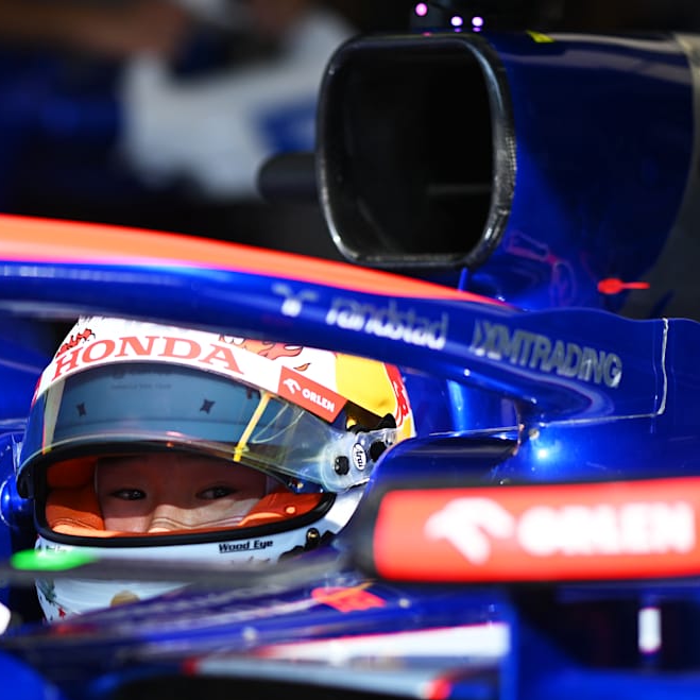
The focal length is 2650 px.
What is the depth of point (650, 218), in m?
1.951
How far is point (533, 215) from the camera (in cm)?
189.9
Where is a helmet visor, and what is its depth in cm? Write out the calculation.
Location: (176, 421)
Endpoints: (33, 409), (336, 436)
Size in the image = √((336 − 33)² + (436 − 409)²) = 304 px
True size ≈ 22.1 cm
Depth = focal length × true size / size in the image = 2650 × 22.1 / 304 = 192.6 cm
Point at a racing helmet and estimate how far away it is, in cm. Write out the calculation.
Location: (200, 420)
Endpoints: (19, 472), (408, 413)
Size in the image = √((408 − 19)² + (472 − 413)²) = 393 px
True size ≈ 28.8 cm
Depth = focal length × true size / size in the image = 2650 × 28.8 / 393 = 194.2 cm
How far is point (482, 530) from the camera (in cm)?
141.1
